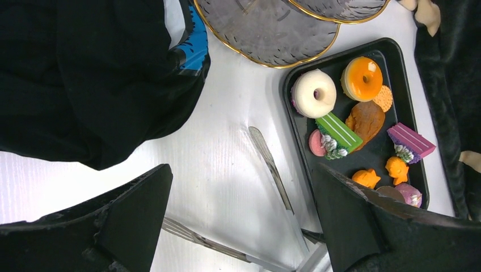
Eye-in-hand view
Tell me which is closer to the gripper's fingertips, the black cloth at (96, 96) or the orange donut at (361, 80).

black cloth

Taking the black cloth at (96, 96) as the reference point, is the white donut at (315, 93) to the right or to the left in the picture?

right

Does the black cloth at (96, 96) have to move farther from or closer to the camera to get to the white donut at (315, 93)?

farther

